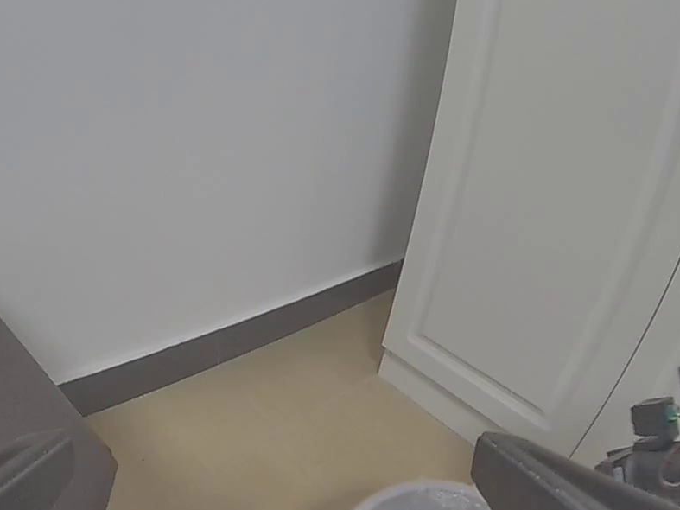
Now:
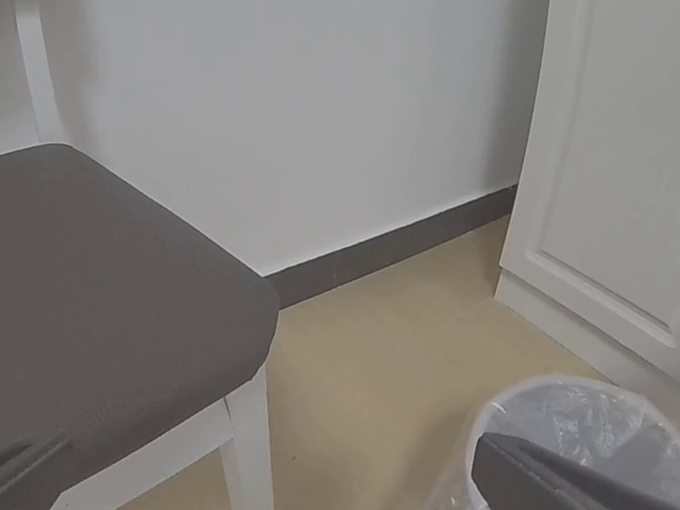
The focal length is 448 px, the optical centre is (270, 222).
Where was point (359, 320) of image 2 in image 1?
[241, 399]
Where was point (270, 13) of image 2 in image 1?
[158, 96]
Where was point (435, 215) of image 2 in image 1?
[321, 291]
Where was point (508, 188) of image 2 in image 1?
[394, 264]
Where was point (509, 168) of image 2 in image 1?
[396, 244]
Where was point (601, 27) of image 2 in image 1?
[487, 128]
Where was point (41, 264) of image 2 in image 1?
out of view
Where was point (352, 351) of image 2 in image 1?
[233, 432]
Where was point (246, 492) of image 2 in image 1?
out of view
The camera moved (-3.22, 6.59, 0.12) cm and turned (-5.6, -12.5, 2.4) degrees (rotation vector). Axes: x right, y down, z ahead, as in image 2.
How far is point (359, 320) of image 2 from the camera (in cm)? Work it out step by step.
Match in image 1: (241, 399)
Lens distortion: too large to triangulate
Depth by eye ≈ 82.7 cm
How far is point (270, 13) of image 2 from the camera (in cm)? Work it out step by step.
Match in image 1: (158, 96)
Lens distortion: too large to triangulate
Depth by eye ≈ 60.4 cm
